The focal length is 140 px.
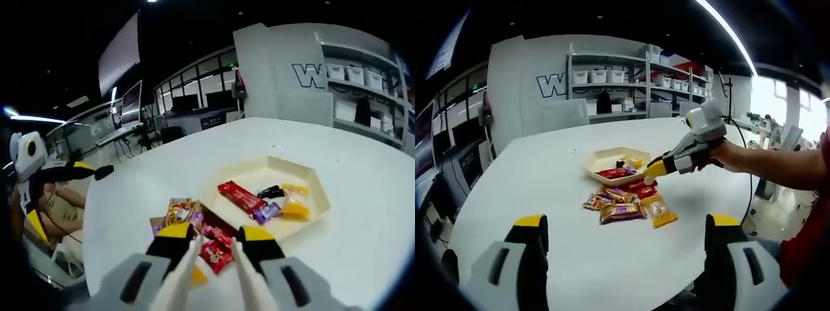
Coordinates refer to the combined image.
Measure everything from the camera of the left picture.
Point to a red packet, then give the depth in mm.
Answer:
[216, 254], 136 mm

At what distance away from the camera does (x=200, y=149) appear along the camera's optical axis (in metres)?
0.511

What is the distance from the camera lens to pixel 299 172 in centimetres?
24.5

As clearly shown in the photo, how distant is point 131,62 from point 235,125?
28.54 inches

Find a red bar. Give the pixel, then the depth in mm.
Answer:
(240, 196), 215 mm

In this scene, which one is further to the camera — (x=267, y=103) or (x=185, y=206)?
(x=267, y=103)

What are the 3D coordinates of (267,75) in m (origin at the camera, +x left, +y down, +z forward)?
(-0.945, -1.569, 1.933)

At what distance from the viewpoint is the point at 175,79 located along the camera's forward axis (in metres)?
4.281

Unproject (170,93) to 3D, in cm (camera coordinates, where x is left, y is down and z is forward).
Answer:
(173.9, -274.9, 468.3)

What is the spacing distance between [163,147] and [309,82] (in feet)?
8.215

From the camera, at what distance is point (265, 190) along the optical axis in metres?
0.222

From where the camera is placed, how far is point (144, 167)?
431mm

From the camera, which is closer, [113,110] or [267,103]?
[267,103]

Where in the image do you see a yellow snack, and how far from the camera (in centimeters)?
(295, 205), 16.8 centimeters

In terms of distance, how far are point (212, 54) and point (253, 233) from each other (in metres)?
4.010

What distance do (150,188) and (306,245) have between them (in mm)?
338

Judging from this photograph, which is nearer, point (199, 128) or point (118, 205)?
point (118, 205)

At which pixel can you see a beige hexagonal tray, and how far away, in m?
(315, 195), 0.179 m

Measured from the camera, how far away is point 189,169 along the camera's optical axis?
1.225 ft

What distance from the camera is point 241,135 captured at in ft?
2.043

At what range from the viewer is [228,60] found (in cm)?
278.6
